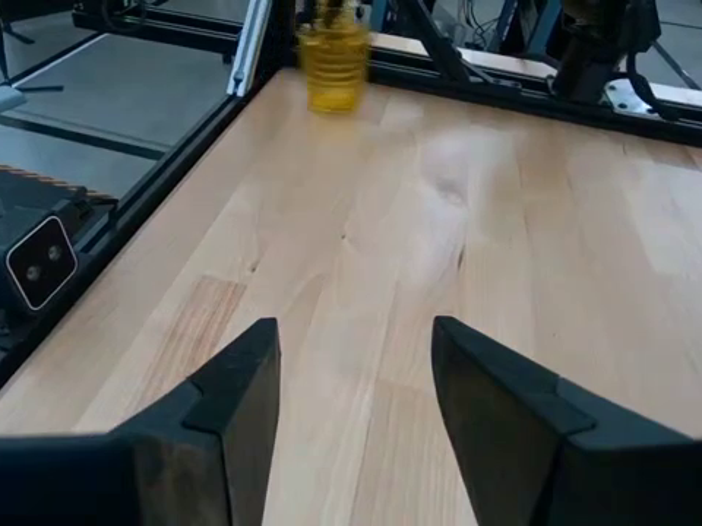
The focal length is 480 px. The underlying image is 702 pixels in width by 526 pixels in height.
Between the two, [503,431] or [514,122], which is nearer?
[503,431]

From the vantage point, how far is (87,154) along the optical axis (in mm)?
1858

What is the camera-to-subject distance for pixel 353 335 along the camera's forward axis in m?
0.293

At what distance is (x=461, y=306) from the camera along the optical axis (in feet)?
1.067

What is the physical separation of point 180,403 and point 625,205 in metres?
0.476

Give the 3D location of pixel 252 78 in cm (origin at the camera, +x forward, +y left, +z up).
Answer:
(52.7, 11.1, 20.8)

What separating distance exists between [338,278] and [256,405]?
253 millimetres

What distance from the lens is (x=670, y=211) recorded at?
455 millimetres

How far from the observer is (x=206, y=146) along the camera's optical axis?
44.8cm

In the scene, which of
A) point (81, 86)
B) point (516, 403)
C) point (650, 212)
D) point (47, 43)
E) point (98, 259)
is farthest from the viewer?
point (47, 43)

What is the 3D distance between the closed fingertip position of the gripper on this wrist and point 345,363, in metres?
0.172

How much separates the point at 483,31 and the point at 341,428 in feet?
10.391

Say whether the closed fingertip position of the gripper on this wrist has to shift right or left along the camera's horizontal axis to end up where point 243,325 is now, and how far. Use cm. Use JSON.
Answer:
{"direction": "left", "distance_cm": 6.6}

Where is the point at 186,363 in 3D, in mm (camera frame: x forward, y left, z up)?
(260, 93, -56)

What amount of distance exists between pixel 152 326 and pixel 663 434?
0.262 meters

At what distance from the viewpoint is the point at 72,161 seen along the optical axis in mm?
1810

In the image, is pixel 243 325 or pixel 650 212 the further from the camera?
pixel 650 212

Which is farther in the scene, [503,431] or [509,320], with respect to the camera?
[509,320]

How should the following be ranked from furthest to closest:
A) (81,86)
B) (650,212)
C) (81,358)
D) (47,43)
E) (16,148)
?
(47,43), (81,86), (16,148), (650,212), (81,358)

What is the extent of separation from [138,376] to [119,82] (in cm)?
261.3

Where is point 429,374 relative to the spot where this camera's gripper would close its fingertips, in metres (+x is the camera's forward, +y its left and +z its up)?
(0.171, -0.044, -0.046)

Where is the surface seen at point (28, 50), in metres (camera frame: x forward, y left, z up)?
(2.600, 1.882, 1.245)

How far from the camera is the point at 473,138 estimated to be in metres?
0.513

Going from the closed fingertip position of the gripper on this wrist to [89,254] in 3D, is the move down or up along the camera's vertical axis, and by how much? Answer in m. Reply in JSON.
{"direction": "up", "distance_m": 0.024}

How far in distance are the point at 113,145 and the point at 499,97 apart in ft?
5.975

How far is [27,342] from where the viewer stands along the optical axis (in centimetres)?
24.8

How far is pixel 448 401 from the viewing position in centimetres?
9.7
